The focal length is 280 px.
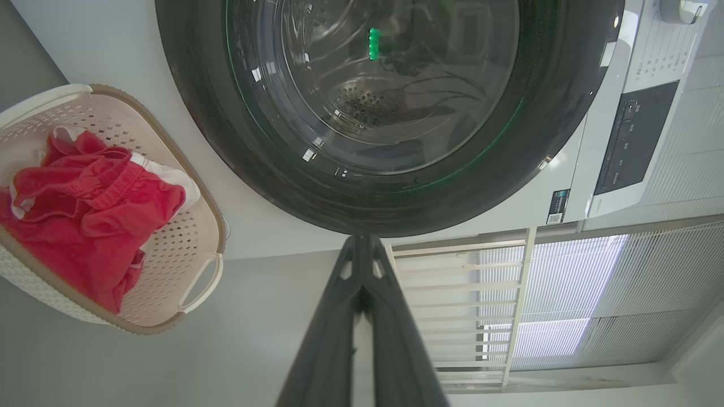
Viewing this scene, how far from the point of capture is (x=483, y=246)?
5.729 feet

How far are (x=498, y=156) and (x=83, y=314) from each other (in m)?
0.545

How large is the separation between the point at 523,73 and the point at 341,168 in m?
0.255

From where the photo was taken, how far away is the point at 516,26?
0.294m

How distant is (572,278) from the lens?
181.5cm

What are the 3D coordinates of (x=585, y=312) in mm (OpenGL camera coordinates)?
(1638, -704, -2005)

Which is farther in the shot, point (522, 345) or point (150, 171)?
point (522, 345)

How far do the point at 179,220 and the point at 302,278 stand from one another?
64.2cm

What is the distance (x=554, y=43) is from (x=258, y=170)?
0.382 m

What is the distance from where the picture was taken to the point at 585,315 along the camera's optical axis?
2.020 meters

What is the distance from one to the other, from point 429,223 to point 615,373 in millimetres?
3214

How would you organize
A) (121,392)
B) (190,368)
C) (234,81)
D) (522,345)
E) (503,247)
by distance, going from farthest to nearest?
1. (522,345)
2. (503,247)
3. (190,368)
4. (121,392)
5. (234,81)

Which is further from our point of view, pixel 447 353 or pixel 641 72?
pixel 447 353

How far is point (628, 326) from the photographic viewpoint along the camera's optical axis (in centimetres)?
203.6

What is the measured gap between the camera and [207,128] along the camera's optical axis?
0.355 m

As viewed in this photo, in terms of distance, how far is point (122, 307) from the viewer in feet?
1.333

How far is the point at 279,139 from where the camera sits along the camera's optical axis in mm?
373

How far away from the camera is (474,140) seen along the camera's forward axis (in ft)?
1.187

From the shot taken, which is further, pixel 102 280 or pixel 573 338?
pixel 573 338

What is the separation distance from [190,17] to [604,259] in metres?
2.240

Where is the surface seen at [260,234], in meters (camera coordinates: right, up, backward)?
(-0.202, -0.032, -0.528)

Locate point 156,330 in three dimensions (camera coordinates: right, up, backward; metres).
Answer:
(-0.266, -0.144, -0.339)

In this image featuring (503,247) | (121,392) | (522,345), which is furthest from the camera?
(522,345)
